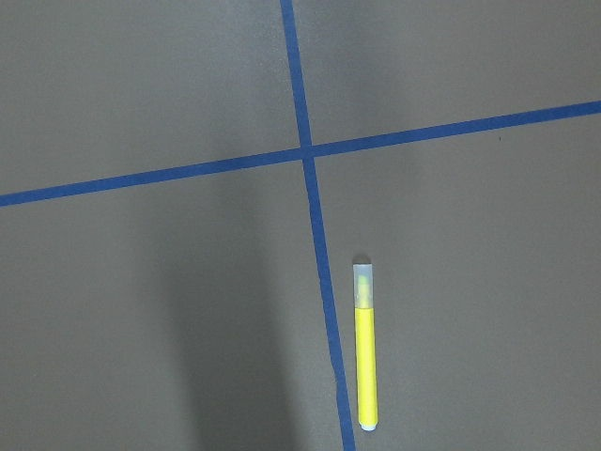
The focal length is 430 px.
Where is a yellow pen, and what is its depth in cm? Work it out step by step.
Pixel: (367, 343)
Endpoints: (362, 261), (368, 430)
Size in the image = √((368 - 362)² + (430 - 261)²) = 169 px
Actual size ≈ 14.0 cm
Distance = focal length × actual size / size in the image = 430 × 14.0 / 169 = 35.6 cm
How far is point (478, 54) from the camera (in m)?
0.362
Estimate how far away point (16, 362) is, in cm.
38.5
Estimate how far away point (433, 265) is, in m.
0.362
